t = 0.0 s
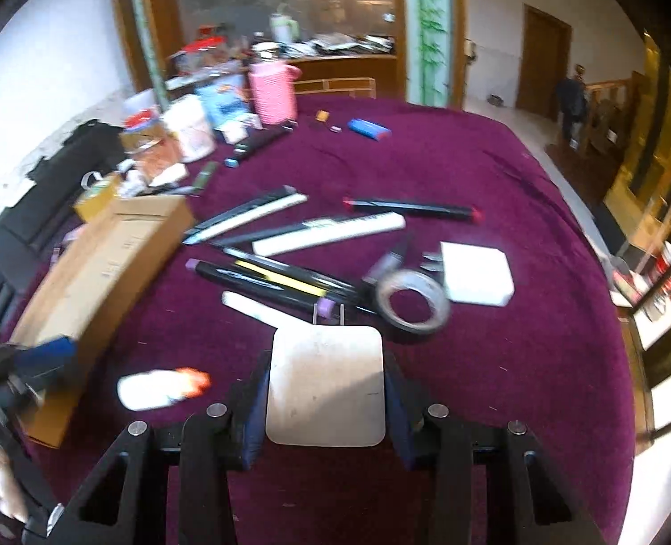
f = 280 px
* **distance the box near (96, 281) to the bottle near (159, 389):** 0.197 meters
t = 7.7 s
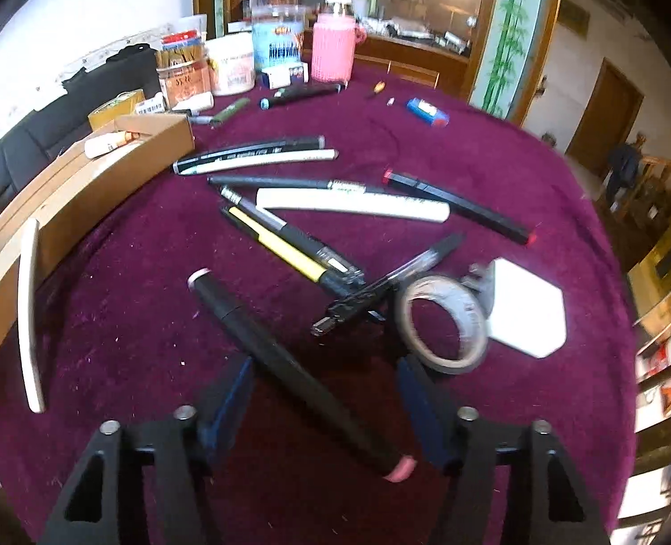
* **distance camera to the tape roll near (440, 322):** 0.151 meters
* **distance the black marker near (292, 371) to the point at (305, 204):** 0.120 meters
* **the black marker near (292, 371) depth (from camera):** 0.117 meters
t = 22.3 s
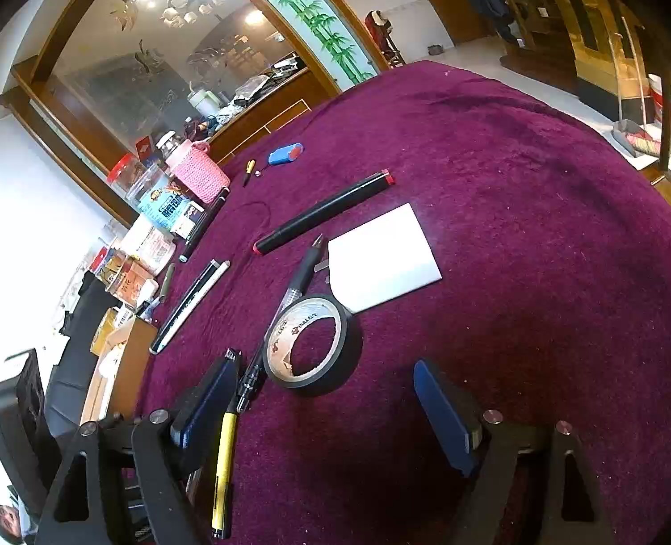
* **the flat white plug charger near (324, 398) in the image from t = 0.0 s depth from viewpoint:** 0.095 meters
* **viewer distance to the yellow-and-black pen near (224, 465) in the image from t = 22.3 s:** 0.135 meters
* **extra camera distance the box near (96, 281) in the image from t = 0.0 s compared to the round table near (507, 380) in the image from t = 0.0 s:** 0.086 meters
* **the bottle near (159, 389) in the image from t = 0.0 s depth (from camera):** 0.172 meters
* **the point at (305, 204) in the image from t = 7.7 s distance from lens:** 0.192 meters
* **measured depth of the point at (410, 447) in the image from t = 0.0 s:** 0.065 meters
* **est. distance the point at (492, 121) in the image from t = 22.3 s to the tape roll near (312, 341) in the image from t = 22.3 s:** 0.251 meters
